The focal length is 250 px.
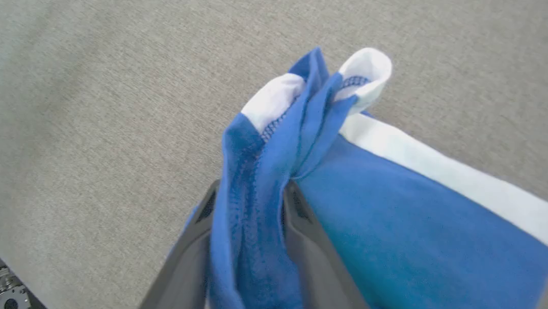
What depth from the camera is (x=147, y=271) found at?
5.81 inches

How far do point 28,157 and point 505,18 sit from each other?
1.165 feet

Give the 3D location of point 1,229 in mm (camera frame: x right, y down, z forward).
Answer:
(-195, 54, 158)

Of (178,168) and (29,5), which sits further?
(29,5)

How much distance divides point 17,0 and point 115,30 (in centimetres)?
11.2

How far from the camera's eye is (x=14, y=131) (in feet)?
0.544

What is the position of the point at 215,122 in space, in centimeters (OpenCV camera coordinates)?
(-3.7, -2.0, 15.5)

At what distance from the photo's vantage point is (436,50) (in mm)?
168

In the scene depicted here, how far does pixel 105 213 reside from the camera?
0.153 meters

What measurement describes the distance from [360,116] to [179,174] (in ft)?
0.365

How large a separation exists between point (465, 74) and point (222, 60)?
0.510ft

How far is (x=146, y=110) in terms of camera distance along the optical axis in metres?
0.159

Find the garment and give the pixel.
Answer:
(414, 236)

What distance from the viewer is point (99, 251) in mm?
152

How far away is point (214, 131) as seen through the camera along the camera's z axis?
154 millimetres

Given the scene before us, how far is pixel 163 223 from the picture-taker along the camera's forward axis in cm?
14.9

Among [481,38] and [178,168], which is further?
[481,38]
